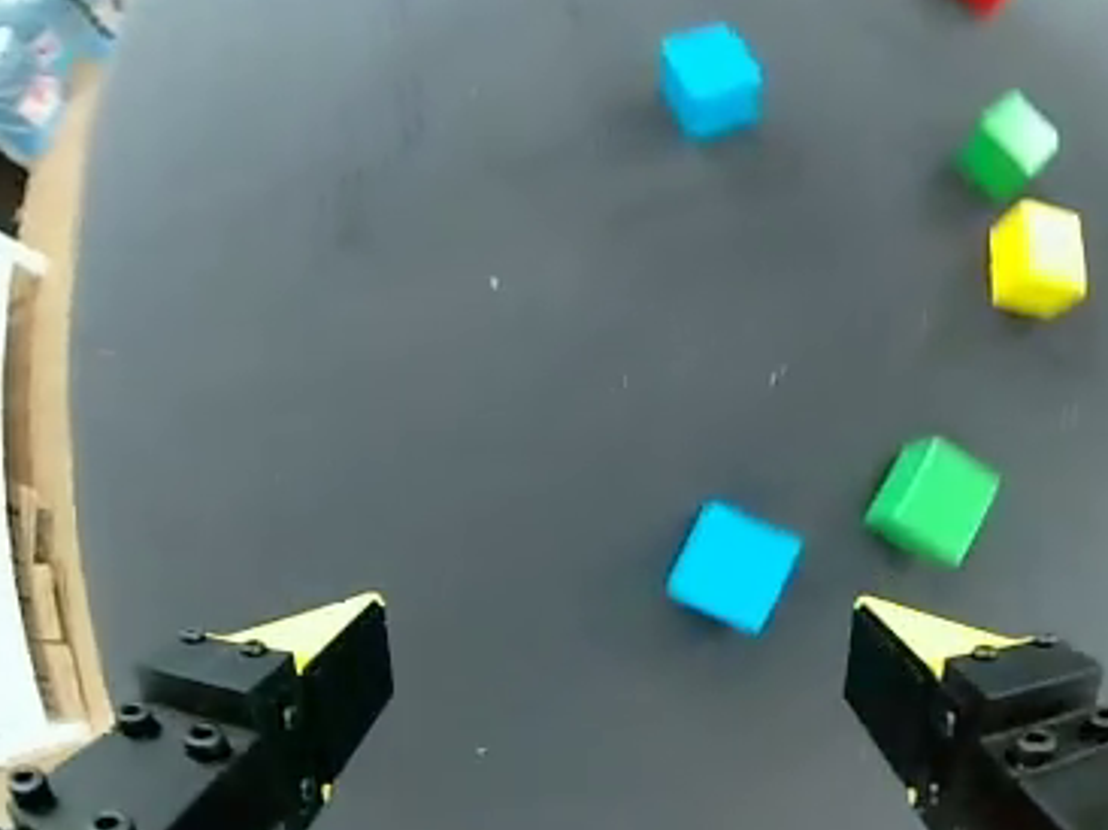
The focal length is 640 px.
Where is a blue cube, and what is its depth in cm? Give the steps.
Position in the image: (734, 567)
Opposite edges: (708, 617), (757, 519)
Apparent span = sqrt((757 - 708)**2 + (617 - 519)**2) = 110 px
Actual span ~ 3.3 cm
Distance from the camera = focal length * actual span / apparent span = 640 * 3.3 / 110 = 19.2 cm
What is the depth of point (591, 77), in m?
0.257
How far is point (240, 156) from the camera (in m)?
0.261
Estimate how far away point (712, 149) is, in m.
0.246
